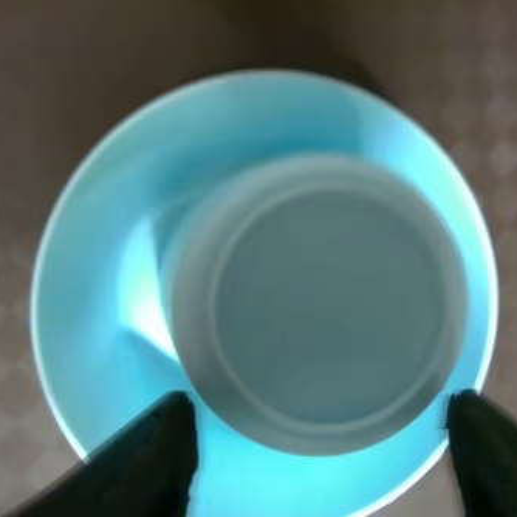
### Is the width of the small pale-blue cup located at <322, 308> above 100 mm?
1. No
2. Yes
1. No

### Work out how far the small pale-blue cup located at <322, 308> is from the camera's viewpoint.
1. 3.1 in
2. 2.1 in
1. 3.1 in

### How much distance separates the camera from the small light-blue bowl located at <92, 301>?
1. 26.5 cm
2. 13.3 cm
2. 13.3 cm

